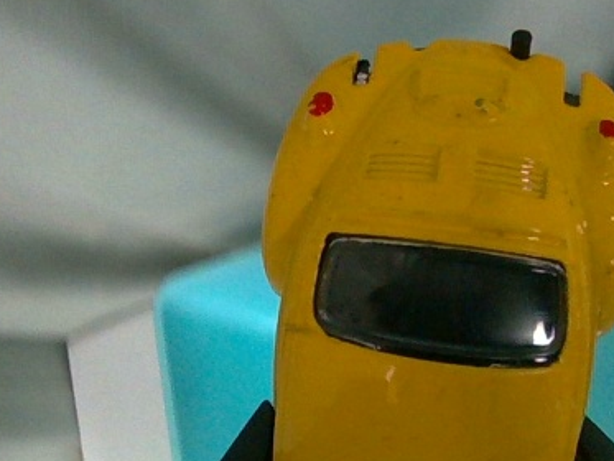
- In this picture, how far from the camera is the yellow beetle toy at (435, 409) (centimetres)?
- Its depth is about 7.0 centimeters.
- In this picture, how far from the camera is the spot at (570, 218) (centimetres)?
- Its depth is about 7.0 centimeters.
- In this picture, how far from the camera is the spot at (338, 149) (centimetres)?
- Its depth is about 8.0 centimeters.
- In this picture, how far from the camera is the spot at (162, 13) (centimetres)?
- Its depth is about 17.4 centimeters.
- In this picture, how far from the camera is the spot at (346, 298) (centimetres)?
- Its depth is about 7.2 centimeters.
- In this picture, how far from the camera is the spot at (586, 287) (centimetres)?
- Its depth is about 6.9 centimeters.
